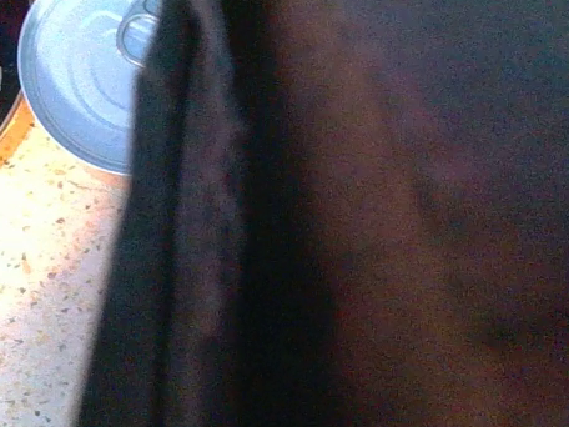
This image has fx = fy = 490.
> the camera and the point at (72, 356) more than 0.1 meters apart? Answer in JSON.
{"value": true}
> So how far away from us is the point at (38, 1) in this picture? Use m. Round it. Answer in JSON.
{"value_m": 0.15}
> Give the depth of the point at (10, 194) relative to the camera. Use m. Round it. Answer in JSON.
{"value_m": 0.20}
